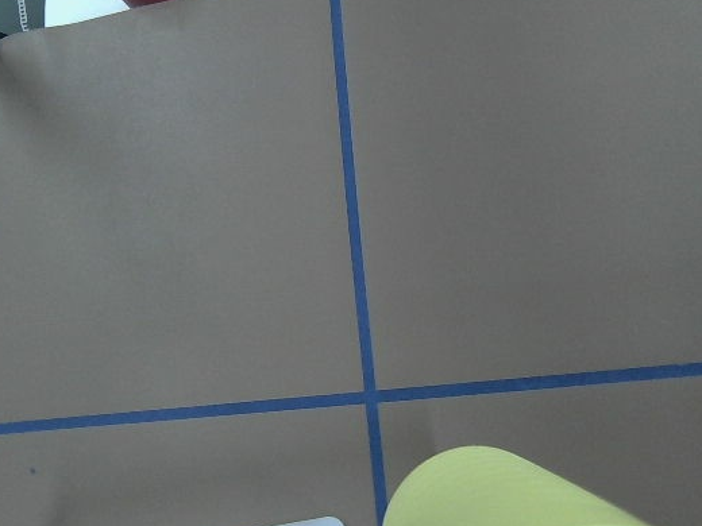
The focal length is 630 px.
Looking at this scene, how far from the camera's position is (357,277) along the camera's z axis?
53.3cm

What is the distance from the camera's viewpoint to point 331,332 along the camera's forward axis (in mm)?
530

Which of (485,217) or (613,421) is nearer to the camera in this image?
(613,421)

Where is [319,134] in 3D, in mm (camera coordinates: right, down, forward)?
(-28, -115, 565)

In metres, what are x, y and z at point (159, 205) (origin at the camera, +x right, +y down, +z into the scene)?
(-0.179, -0.054, 0.590)

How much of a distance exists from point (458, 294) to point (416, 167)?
11.5cm

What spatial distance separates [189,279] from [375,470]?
235 mm

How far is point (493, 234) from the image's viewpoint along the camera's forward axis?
51.2cm

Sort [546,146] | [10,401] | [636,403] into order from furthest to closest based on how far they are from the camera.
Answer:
1. [10,401]
2. [546,146]
3. [636,403]

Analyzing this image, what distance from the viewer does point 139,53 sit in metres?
0.627

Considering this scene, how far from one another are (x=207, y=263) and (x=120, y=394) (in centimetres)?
14.3

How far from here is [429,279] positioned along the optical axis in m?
0.518

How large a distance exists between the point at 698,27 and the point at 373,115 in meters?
0.268

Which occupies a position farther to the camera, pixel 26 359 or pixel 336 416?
pixel 26 359

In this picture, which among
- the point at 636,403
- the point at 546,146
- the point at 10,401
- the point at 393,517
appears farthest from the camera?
the point at 10,401

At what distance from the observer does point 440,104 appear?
54.3 centimetres

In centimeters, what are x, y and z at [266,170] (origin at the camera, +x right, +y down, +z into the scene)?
(-7.6, -8.4, 57.1)

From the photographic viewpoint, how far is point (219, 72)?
0.601 meters

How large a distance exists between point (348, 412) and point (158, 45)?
0.400 m

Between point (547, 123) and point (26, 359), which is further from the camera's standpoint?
point (26, 359)

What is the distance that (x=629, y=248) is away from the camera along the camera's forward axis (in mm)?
485

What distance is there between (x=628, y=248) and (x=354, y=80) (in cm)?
27.2

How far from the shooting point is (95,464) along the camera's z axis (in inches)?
22.01
